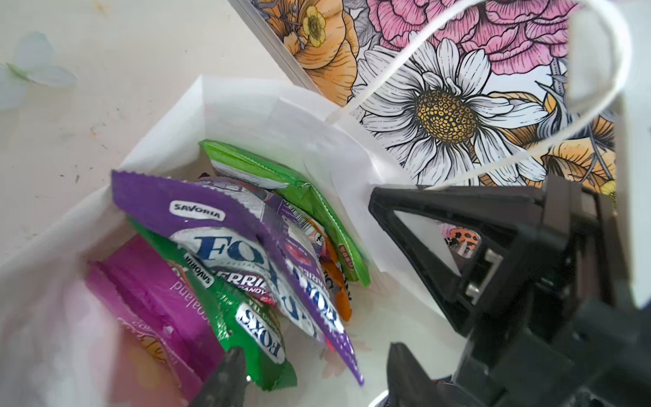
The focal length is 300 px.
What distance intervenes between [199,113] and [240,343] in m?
0.127

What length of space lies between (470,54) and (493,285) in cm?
39.9

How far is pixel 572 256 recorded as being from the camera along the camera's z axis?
0.391 ft

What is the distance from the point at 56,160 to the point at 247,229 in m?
0.330

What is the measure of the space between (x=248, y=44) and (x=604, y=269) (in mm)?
570

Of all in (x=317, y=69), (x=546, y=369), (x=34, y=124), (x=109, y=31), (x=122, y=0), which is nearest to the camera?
(x=546, y=369)

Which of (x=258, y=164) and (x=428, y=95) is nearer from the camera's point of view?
(x=258, y=164)

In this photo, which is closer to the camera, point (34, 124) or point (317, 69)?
point (34, 124)

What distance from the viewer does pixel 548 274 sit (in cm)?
12.1

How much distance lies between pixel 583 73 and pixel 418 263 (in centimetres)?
10.6

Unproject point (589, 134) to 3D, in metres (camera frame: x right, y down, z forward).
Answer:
(0.343, -0.084, 0.389)

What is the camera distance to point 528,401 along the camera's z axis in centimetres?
11.5

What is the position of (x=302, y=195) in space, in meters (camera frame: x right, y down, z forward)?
(-0.019, -0.006, 0.234)

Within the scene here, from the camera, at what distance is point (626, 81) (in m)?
0.090

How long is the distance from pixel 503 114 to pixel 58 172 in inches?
22.98

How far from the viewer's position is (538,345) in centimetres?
10.7

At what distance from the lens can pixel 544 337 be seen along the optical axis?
10.7 centimetres

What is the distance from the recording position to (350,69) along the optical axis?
22.41 inches

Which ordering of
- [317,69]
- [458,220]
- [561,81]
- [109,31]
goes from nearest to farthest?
1. [458,220]
2. [561,81]
3. [109,31]
4. [317,69]

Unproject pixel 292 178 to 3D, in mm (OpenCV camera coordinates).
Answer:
(-26, -18, 228)

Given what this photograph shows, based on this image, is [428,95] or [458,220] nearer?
[458,220]

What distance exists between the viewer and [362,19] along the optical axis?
0.502m

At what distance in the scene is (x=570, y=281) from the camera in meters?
0.110
